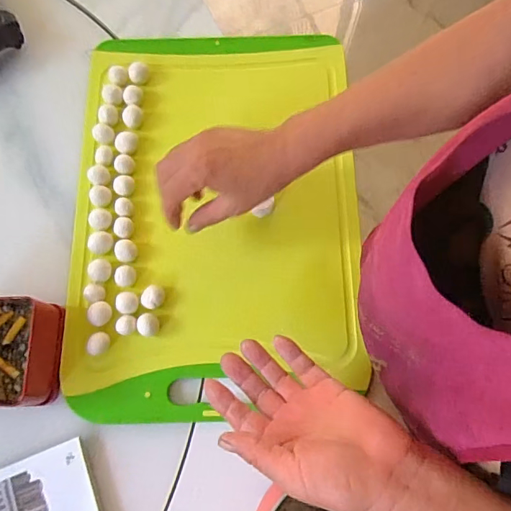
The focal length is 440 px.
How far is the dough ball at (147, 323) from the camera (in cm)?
42.2
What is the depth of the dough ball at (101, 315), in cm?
42.1
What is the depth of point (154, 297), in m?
0.421
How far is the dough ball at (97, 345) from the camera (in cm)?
41.4
